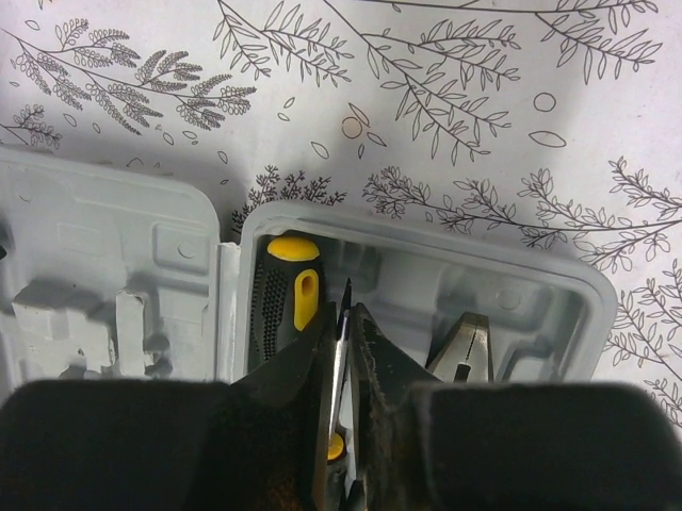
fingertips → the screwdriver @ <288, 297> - 2cm.
